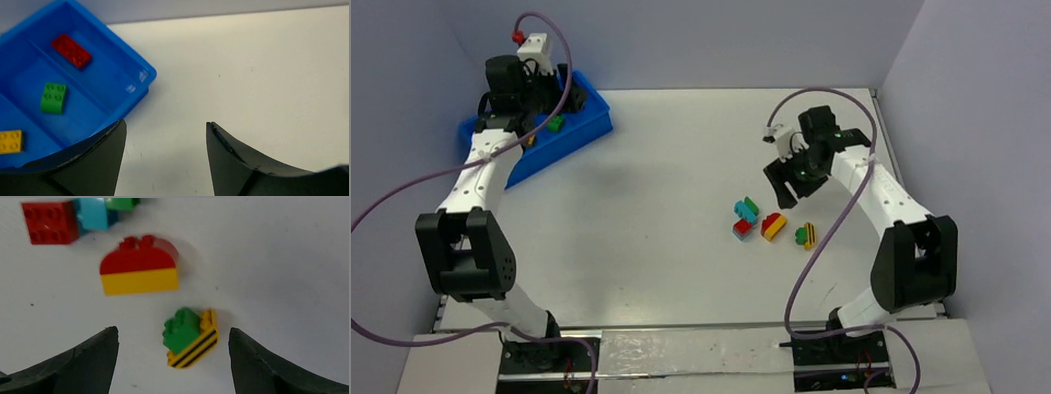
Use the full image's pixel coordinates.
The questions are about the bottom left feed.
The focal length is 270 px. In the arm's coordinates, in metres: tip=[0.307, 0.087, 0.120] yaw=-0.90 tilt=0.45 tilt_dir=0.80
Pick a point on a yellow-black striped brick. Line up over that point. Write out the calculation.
Yellow-black striped brick: pixel (197, 350)
Where the gripper would land: (184, 272)
Error right in the image ≈ 0.015 m
Error up in the image ≈ -0.065 m
Image right, in the arm's axes = (cos(yaw), sin(yaw)) = (cos(-0.90), sin(-0.90)) = (0.622, -0.783)
Image up, in the arm's axes = (-sin(yaw), cos(yaw)) = (0.783, 0.622)
Move = error right × image right + error up × image up = 0.015 × (0.622, -0.783) + (-0.065) × (0.783, 0.622) = (-0.042, -0.052) m
Target = tip + move = (0.307, 0.087) + (-0.042, -0.052) = (0.265, 0.035) m
Distance to move = √((-0.042)² + (-0.052)²) = 0.067 m
Lined up to begin with (within 0.02 m)? 0.067 ≥ 0.02, so no
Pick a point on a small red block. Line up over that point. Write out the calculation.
Small red block: pixel (50, 222)
Where the gripper would land: (184, 272)
Error right in the image ≈ -0.097 m
Error up in the image ≈ 0.049 m
Image right, in the arm's axes = (cos(yaw), sin(yaw)) = (cos(-0.90), sin(-0.90)) = (0.622, -0.783)
Image up, in the arm's axes = (-sin(yaw), cos(yaw)) = (0.783, 0.622)
Move = error right × image right + error up × image up = -0.097 × (0.622, -0.783) + 0.049 × (0.783, 0.622) = (-0.022, 0.106) m
Target = tip + move = (0.307, 0.087) + (-0.022, 0.106) = (0.285, 0.193) m
Distance to move = √((-0.022)² + 0.106²) = 0.108 m
Lined up to begin with (within 0.02 m)? 0.108 ≥ 0.02, so no
